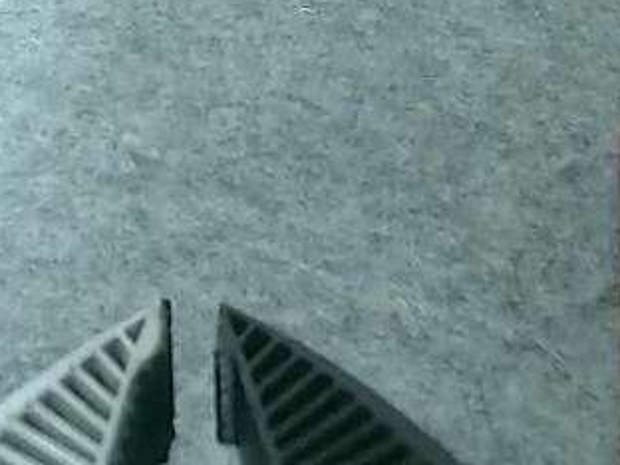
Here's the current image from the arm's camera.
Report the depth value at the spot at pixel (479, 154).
about 36.2 centimeters

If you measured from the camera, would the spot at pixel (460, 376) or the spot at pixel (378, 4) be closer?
the spot at pixel (460, 376)

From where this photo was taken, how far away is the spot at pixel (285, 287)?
about 30.8 centimeters

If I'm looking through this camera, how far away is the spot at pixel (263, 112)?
about 35.9 centimeters

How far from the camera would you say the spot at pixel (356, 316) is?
about 30.4 centimeters

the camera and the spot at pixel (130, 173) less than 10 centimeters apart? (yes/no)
no

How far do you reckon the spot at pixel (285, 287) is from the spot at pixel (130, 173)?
about 7.4 centimeters

